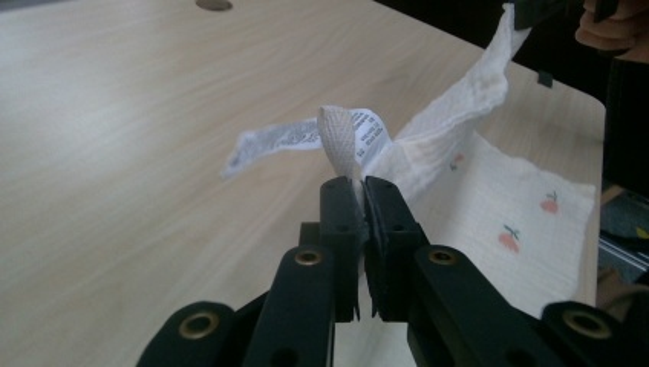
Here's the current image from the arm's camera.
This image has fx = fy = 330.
The actual distance between the cloth at column 492, row 201 and point column 527, row 75 is close to 30 cm.
From where the picture was taken, the cloth at column 492, row 201 is about 29 cm away.
Comparing point column 527, row 75 and point column 299, row 107, the smaller distance from the camera belongs to point column 299, row 107.
Of the two, point column 541, row 187 and point column 400, row 19, the one nearest the camera is point column 541, row 187.
